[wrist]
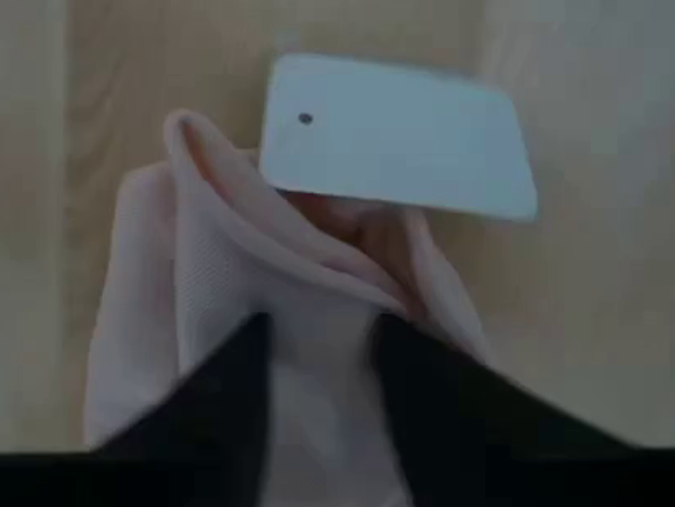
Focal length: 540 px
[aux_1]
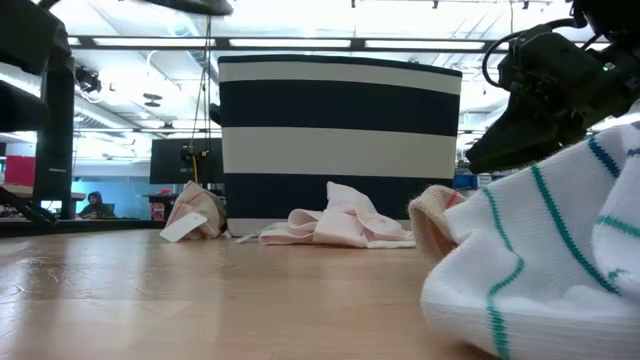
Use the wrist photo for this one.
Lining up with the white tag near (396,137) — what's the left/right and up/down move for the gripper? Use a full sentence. The gripper is lined up with the white tag near (396,137) once it moves 9 mm right and 42 mm up.
